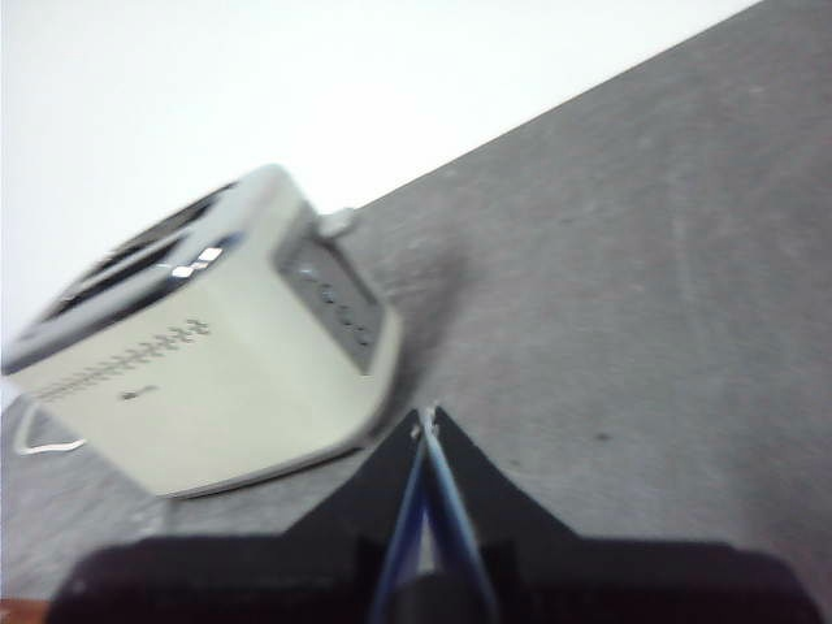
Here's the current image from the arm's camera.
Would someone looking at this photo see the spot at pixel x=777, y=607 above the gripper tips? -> no
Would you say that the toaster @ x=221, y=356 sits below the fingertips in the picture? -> no
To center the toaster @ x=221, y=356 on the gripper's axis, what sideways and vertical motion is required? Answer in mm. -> 126 to the left; 85 down
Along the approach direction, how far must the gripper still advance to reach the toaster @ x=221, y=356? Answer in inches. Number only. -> 8.7
